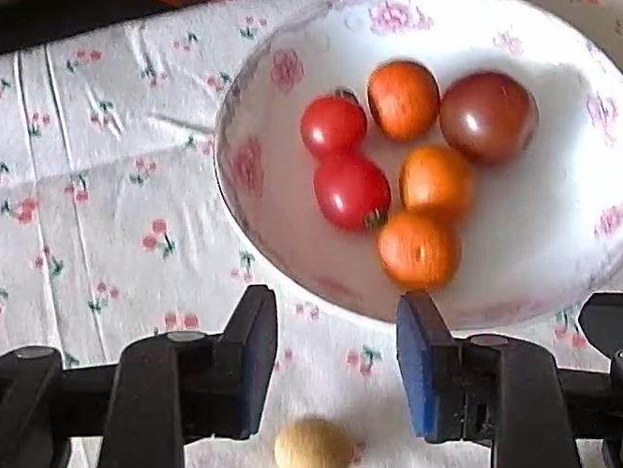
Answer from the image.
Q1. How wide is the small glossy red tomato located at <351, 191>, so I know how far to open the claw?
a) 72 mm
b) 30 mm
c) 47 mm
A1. b

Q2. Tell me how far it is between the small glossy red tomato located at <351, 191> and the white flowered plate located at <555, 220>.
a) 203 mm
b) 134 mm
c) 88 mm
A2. c

